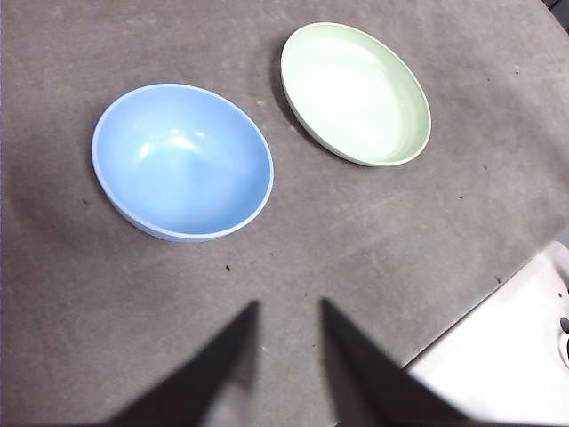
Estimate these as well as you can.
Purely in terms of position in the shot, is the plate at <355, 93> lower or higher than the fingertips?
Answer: Higher.
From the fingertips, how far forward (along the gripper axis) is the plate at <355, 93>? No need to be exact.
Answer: 0.41 metres.
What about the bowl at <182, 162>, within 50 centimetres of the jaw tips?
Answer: Yep.
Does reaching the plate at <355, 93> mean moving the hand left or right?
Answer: Right.
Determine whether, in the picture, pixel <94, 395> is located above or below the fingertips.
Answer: Below.
